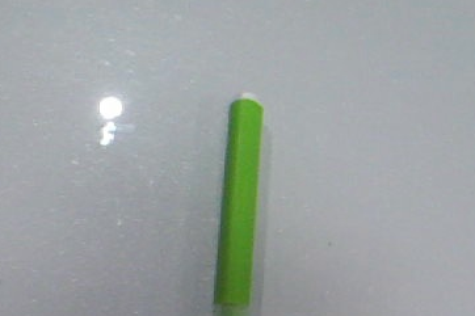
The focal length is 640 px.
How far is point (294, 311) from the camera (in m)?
0.276
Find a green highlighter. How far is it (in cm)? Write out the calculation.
Location: (238, 222)
Endpoints: (220, 231), (254, 234)
Span in pixels = √((254 - 220)² + (234 - 231)²) = 34 px
Physical span ≈ 1.5 cm
Depth = focal length · physical span / span in pixels = 640 · 1.5 / 34 = 28.2 cm
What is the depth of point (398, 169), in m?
0.296
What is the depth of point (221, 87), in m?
0.314
